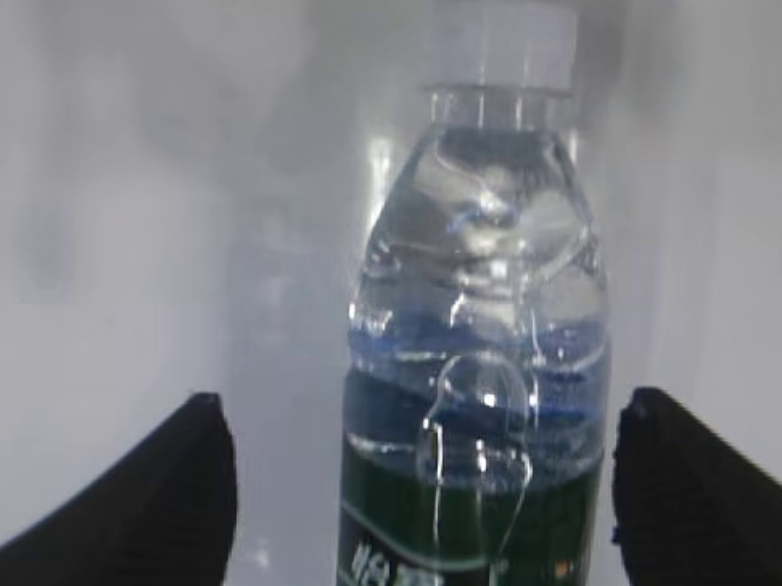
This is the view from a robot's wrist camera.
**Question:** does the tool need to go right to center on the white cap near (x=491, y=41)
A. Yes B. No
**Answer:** A

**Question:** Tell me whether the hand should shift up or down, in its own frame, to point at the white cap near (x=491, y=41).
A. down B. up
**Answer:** B

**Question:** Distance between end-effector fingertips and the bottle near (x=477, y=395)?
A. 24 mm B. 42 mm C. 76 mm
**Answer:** B

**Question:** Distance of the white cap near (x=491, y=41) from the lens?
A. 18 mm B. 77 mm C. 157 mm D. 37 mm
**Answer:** C

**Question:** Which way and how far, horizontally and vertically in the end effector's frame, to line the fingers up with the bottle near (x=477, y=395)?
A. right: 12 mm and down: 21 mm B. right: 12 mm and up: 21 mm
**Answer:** A

